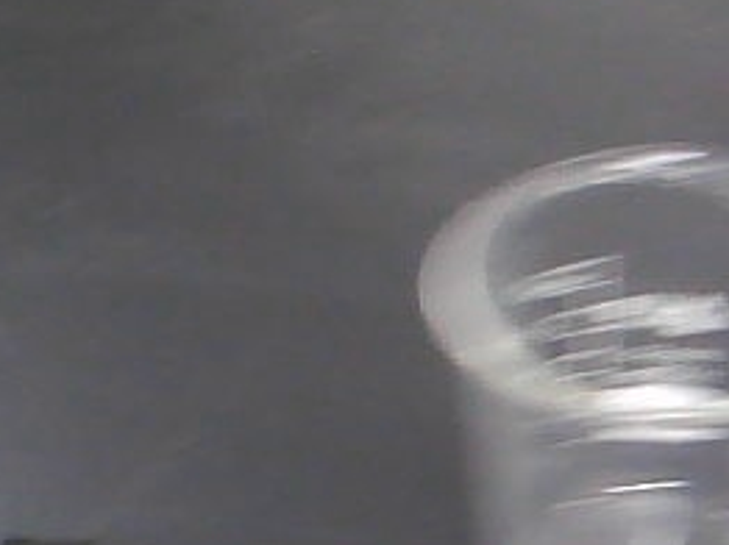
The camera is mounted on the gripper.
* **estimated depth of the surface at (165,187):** 34.7cm
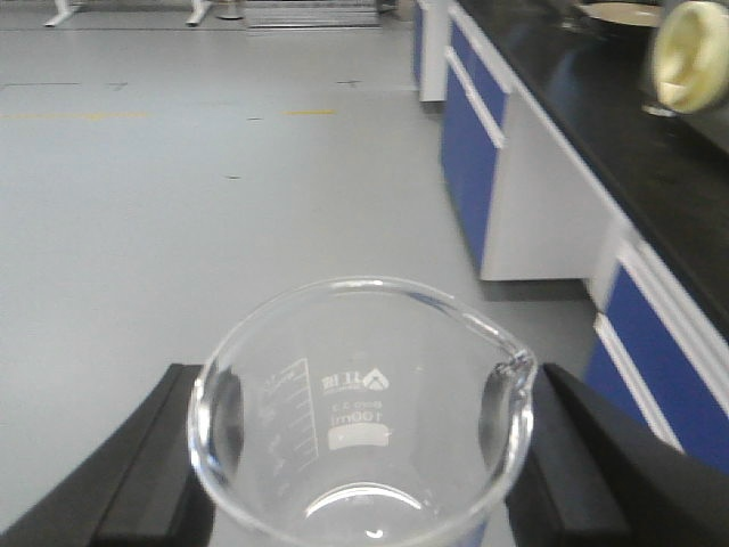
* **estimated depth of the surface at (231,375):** 11.6cm
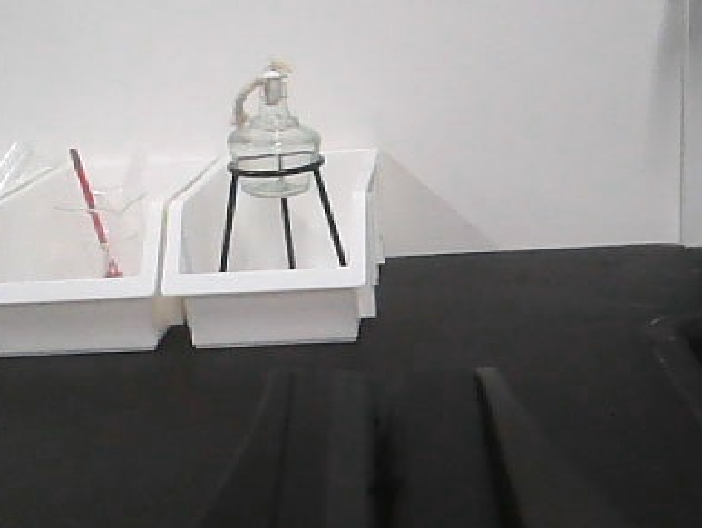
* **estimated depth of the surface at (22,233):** 76.6cm
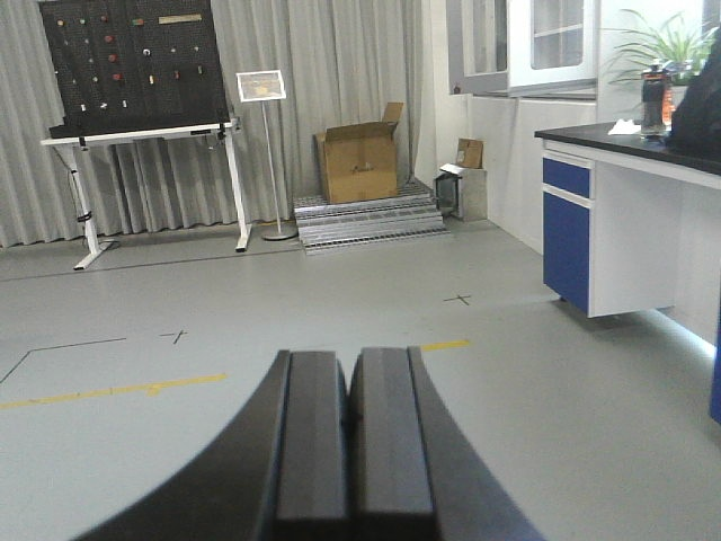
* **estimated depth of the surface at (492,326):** 231.3cm
